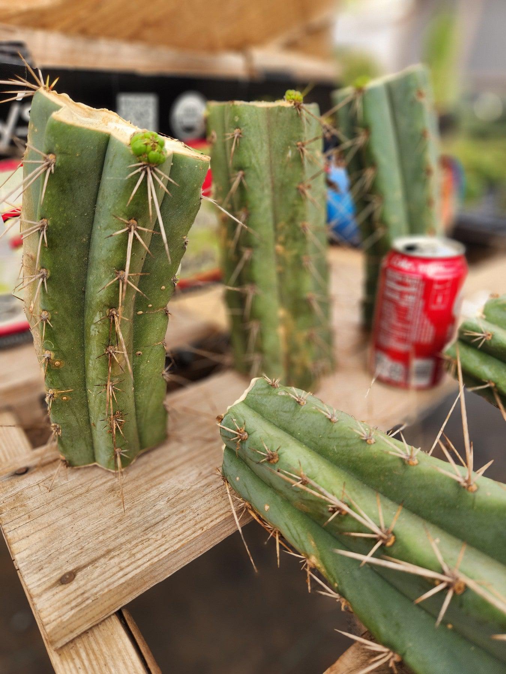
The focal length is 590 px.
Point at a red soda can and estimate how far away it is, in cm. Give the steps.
Position in the image: (415, 310)
Endpoints: (399, 385), (431, 237)
Apparent span = sqrt((431 - 399)^2 + (385 - 237)^2) = 151 px
Real span ≈ 12.4 cm
Depth = focal length * real span / apparent span = 590 * 12.4 / 151 = 48.5 cm
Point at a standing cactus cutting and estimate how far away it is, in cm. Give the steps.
Position in the image: (273, 236)
Endpoints: (260, 102), (286, 381)
Apparent span = sqrt((286 - 260)^2 + (381 - 102)^2) = 280 px
Real span ≈ 20.9 cm
Depth = focal length * real span / apparent span = 590 * 20.9 / 280 = 44.0 cm
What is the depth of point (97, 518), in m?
0.360
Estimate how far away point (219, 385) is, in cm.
50.5
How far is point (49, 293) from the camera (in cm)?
33.4
